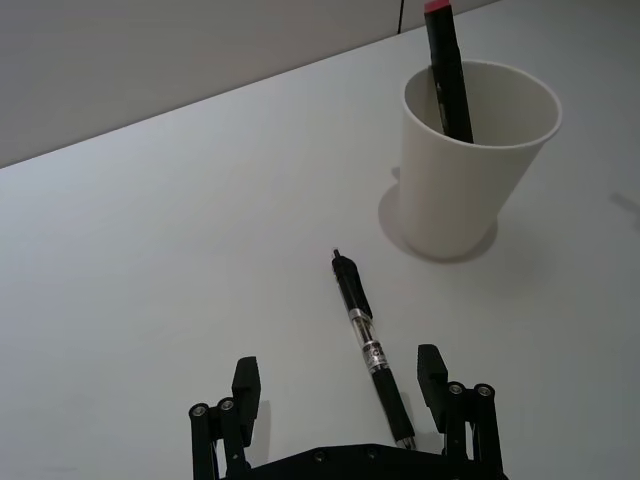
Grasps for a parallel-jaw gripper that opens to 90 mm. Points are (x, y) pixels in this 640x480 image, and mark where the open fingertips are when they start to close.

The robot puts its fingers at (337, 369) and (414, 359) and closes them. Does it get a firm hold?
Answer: Yes

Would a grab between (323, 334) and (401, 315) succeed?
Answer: No

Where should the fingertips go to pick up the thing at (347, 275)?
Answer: [[348, 351], [390, 340]]

